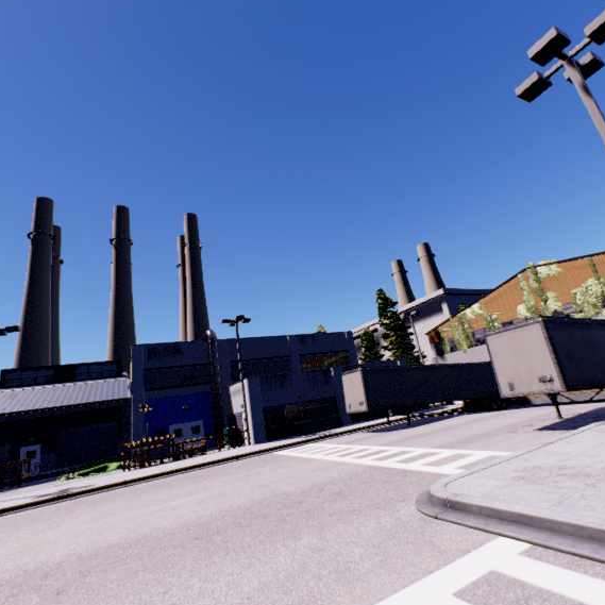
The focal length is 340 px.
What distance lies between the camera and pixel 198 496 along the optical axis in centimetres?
1257

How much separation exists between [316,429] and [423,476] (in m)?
18.2

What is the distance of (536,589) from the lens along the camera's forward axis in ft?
13.5

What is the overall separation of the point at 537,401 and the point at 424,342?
29941mm

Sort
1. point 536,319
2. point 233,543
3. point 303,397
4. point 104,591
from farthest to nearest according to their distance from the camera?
point 303,397 → point 536,319 → point 233,543 → point 104,591

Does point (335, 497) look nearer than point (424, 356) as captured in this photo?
Yes

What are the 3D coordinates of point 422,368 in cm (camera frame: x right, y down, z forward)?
(906, 503, 2572)

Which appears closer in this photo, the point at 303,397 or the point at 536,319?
the point at 536,319

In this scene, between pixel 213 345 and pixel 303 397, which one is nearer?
pixel 303 397

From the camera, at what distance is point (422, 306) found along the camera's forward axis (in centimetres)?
5786

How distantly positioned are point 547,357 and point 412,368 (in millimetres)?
12630

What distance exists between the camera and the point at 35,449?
31967mm

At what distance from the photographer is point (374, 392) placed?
2308 cm

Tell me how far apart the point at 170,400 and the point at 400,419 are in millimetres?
20472

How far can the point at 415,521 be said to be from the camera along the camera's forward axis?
680 centimetres

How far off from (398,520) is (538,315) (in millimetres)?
26684

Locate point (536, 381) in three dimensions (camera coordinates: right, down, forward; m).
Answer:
(9.13, 3.10, 13.30)

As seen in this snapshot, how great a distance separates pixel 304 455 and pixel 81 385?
27.8 metres

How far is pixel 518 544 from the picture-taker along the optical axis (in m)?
5.23

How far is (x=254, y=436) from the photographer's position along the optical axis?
2591 centimetres

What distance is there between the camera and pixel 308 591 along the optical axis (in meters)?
4.94

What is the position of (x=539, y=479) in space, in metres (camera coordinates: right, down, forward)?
(4.99, 3.73, 7.19)

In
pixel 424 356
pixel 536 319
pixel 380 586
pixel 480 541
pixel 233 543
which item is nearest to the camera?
pixel 380 586
